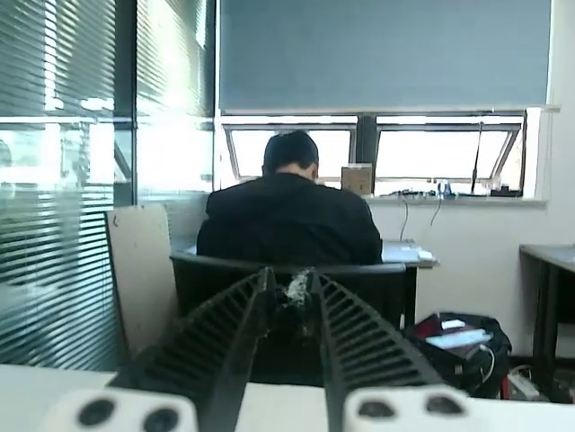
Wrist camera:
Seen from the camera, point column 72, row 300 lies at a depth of 1.21 meters.
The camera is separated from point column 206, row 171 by 2.39 meters.
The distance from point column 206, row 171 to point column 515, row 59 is 2.00 meters.
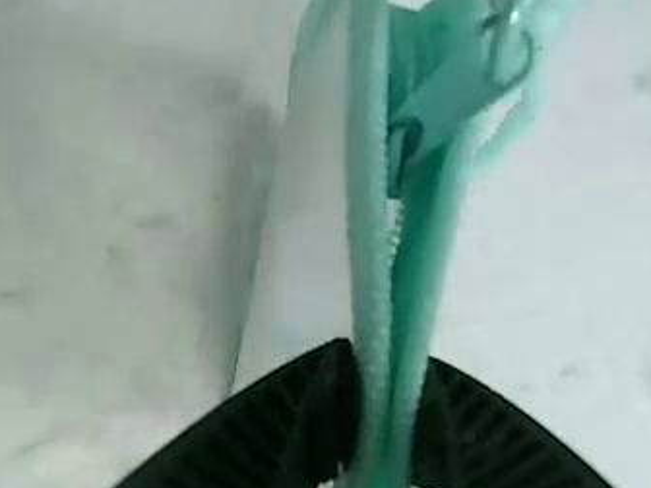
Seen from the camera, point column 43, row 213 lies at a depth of 0.31 meters.
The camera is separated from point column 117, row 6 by 0.32 meters.
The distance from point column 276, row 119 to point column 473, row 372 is 0.13 meters.
